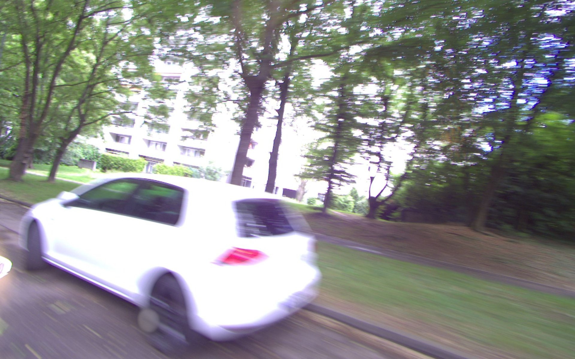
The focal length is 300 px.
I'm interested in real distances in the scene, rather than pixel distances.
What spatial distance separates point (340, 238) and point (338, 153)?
6.77 m

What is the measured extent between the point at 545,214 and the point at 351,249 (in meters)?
10.9

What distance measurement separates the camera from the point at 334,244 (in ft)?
30.8

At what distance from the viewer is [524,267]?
9526mm

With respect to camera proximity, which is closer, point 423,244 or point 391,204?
point 423,244

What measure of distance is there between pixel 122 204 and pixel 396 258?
7.62 m

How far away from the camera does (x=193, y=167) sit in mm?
46277

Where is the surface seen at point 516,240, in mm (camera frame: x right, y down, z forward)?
(9244, 2090, 11981)

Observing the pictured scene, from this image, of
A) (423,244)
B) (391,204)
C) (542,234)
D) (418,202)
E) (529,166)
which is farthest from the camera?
(391,204)

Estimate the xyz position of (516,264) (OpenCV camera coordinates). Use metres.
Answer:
(7.52, 2.44, 9.77)

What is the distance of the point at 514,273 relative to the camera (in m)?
9.02

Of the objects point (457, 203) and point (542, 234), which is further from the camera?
point (457, 203)

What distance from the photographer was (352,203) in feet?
155

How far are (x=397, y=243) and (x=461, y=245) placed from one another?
2.58m

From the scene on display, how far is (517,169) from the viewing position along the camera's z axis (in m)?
16.9

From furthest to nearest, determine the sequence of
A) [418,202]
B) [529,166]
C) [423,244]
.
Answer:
[418,202] > [529,166] > [423,244]

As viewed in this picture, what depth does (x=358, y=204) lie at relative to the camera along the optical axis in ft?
159

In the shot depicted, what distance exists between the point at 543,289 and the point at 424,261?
2768 mm

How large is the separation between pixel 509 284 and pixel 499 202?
9219 mm

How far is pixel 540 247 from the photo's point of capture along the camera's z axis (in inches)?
443

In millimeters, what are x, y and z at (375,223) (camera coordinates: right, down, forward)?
(4309, 1724, 14618)

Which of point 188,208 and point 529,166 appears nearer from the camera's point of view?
point 188,208

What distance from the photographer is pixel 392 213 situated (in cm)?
2149
